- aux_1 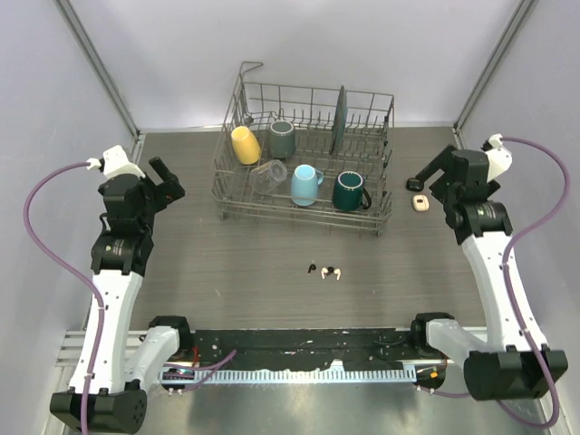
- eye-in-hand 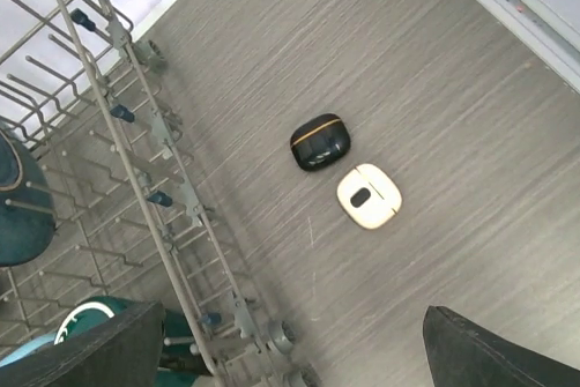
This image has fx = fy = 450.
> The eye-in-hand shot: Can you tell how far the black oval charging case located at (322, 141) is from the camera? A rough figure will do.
Around 40 centimetres.
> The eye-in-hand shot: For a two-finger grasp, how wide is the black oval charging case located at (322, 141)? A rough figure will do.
Around 5 centimetres.
